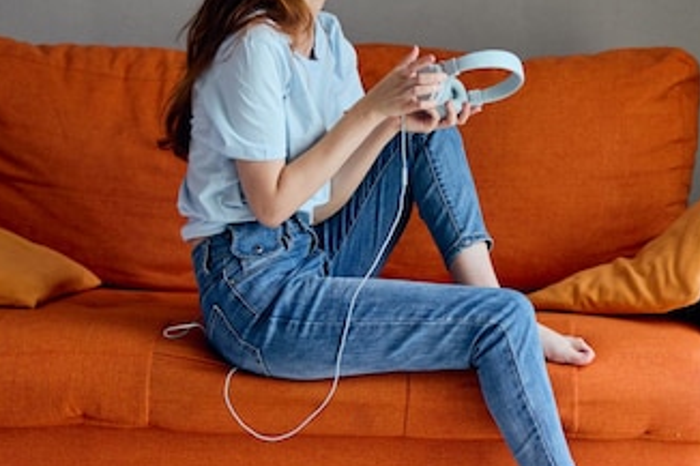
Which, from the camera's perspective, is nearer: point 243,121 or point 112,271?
point 243,121

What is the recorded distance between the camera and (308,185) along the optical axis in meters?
2.64

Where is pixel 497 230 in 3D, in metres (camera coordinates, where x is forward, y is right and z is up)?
(3.30, 0.28, 0.00)

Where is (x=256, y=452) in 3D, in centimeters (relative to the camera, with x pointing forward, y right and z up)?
(277, -15, -35)

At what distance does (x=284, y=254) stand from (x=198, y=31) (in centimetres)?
39

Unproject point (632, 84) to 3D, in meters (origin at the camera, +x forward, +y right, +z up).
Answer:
(3.36, 0.55, 0.29)

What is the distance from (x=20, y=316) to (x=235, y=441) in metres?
0.43

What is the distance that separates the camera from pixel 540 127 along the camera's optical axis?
333 centimetres

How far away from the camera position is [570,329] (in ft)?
9.34

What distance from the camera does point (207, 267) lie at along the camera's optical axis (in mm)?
2744

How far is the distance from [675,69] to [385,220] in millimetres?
857

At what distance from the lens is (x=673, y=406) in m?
2.71

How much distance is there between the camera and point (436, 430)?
271 centimetres

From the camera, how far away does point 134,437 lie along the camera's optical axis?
109 inches

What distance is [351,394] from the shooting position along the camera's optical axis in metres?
2.70

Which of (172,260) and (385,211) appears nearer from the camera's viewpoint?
(385,211)

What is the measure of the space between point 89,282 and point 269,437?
2.26ft

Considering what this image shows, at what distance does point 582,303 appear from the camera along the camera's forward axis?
297cm

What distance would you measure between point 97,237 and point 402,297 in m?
0.89

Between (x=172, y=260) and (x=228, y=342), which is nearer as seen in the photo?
(x=228, y=342)

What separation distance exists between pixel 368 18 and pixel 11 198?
0.91 metres
